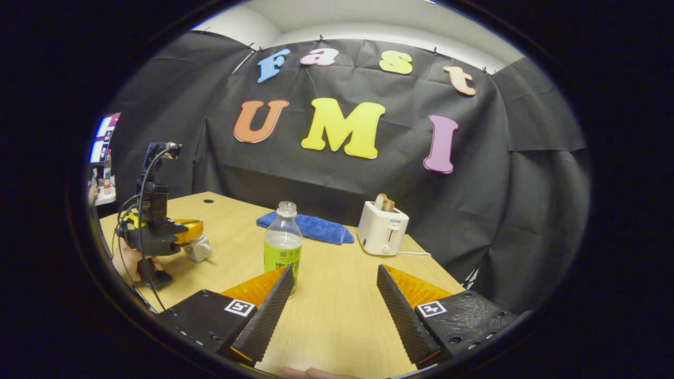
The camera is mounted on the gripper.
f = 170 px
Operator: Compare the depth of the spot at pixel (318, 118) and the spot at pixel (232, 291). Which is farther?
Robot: The spot at pixel (318, 118)
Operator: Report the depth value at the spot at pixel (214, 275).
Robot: 23.9 cm
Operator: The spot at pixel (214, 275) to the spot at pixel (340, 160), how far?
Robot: 68.4 cm
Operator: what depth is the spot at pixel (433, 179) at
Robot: 66.1 cm
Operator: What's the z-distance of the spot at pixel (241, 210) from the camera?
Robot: 70.4 cm
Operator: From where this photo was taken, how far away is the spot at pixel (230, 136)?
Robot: 85.7 cm
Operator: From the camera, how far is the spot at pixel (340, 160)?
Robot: 75.3 cm
